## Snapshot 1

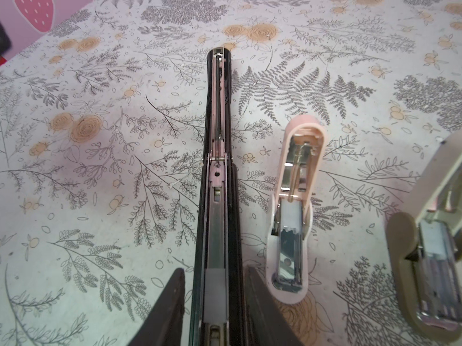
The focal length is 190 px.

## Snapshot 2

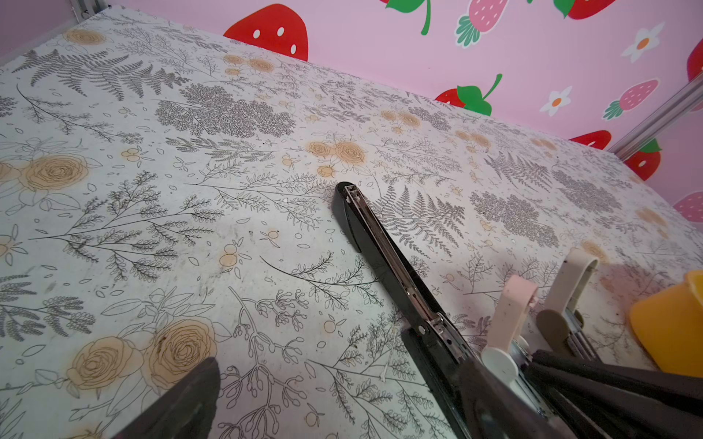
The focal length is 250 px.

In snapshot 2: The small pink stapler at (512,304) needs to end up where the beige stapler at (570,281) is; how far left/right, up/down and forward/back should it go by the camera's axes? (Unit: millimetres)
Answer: right: 81, up: 7 and forward: 43
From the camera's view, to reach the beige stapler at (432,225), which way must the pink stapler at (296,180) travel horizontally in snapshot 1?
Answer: right
